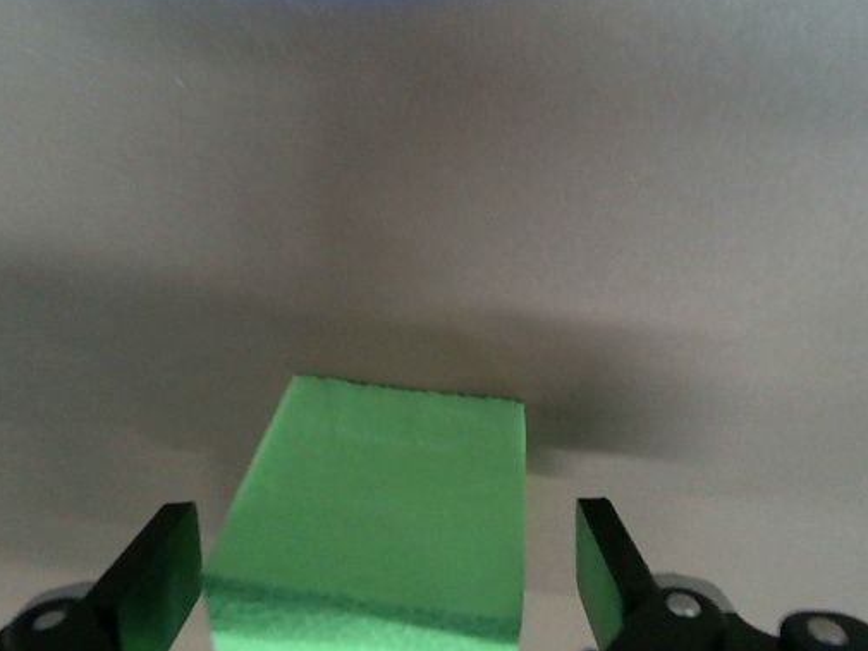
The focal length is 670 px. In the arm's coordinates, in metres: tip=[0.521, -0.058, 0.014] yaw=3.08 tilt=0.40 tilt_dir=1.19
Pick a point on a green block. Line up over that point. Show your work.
Green block: pixel (370, 550)
Going straight down, the gripper lands at: (401, 461)
Gap right in the picture ≈ 0.003 m
Gap up in the picture ≈ 0.020 m (measured in the arm's xy plane; from this camera angle, the point appears below the landing spot)
Picture right, in the arm's axes = (cos(yaw), sin(yaw)) = (cos(3.08), sin(3.08)) = (-0.998, 0.062)
Picture up, in the arm's axes = (-sin(yaw), cos(yaw)) = (-0.062, -0.998)
Move = gap right × picture right + gap up × picture up = 0.003 × (-0.998, 0.062) + 0.020 × (-0.062, -0.998) = (-0.004, -0.020) m
Target = tip + move = (0.521, -0.058) + (-0.004, -0.020) = (0.517, -0.078) m
Length of the move = √((-0.004)² + (-0.020)²) = 0.02040 m
Already lined up (within 0.02 m)? 0.02040 ≥ 0.02, so no
